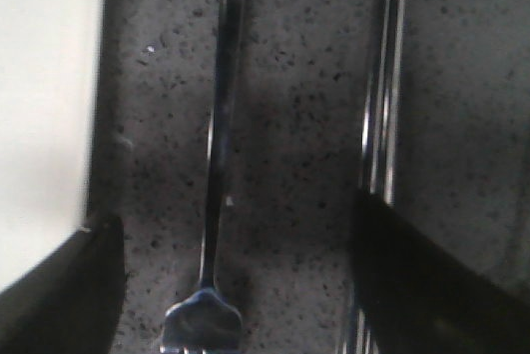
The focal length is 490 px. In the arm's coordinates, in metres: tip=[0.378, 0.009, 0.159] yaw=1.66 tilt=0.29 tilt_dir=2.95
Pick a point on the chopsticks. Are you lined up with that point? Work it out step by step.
Chopsticks: pixel (386, 61)
Going straight down, the gripper lands at: (233, 198)
Gap right in the image ≈ 0.050 m
Gap up in the image ≈ 0.043 m
Image right, in the arm's axes = (cos(yaw), sin(yaw)) = (cos(1.66), sin(1.66)) = (-0.089, 0.996)
Image up, in the arm's axes = (-sin(yaw), cos(yaw)) = (-0.996, -0.089)
Move = gap right × image right + gap up × image up = 0.050 × (-0.089, 0.996) + 0.043 × (-0.996, -0.089) = (-0.047, 0.046) m
Target = tip + move = (0.378, 0.009) + (-0.047, 0.046) = (0.331, 0.055) m
Length of the move = √((-0.047)² + 0.046²) = 0.066 m
Lined up (within 0.02 m)? 0.066 ≥ 0.02, so no
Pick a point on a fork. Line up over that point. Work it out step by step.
Fork: pixel (221, 132)
Going straight down, the gripper lands at: (233, 198)
Gap right in the image ≈ -0.003 m
Gap up in the image ≈ 0.021 m
Image right, in the arm's axes = (cos(yaw), sin(yaw)) = (cos(1.66), sin(1.66)) = (-0.089, 0.996)
Image up, in the arm's axes = (-sin(yaw), cos(yaw)) = (-0.996, -0.089)
Move = gap right × image right + gap up × image up = -0.003 × (-0.089, 0.996) + 0.021 × (-0.996, -0.089) = (-0.021, -0.005) m
Target = tip + move = (0.378, 0.009) + (-0.021, -0.005) = (0.357, 0.004) m
Length of the move = √((-0.021)² + (-0.005)²) = 0.022 m
Already lined up (within 0.02 m)? 0.022 ≥ 0.02, so no
